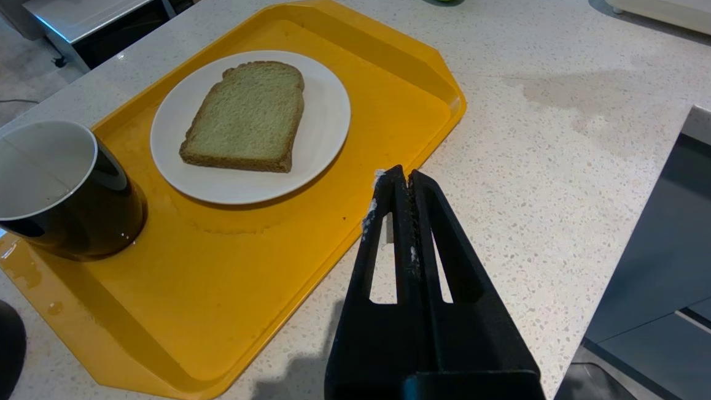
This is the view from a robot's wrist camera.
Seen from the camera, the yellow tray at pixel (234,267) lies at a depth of 35.1 cm.
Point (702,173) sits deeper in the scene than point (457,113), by 6.7 cm.
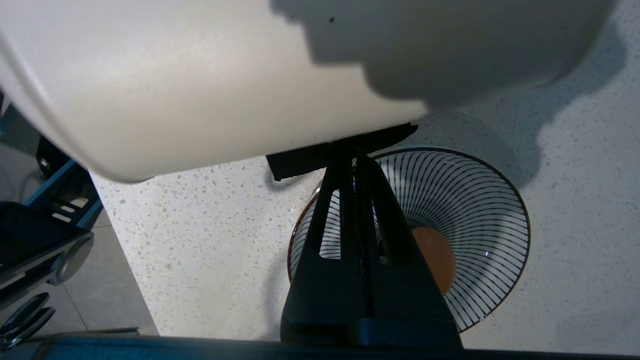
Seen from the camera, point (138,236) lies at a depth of 26.0 cm.
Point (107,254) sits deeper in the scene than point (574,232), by 82.3 cm.
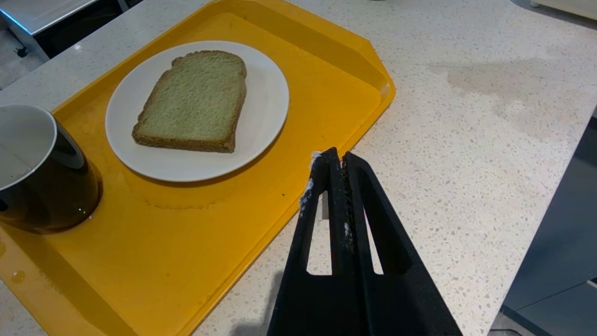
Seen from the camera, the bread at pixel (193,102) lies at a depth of 40.1 cm.
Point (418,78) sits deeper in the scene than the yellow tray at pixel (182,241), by 10.6 cm.
